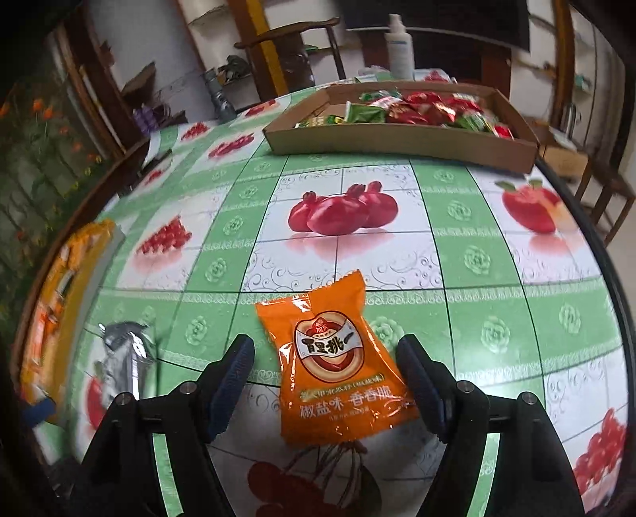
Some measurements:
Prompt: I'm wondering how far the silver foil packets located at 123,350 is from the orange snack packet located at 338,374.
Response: Roughly 14.8 cm

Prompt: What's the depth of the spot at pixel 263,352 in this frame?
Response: Roughly 13.6 cm

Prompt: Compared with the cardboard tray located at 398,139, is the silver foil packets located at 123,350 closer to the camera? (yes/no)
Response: Yes

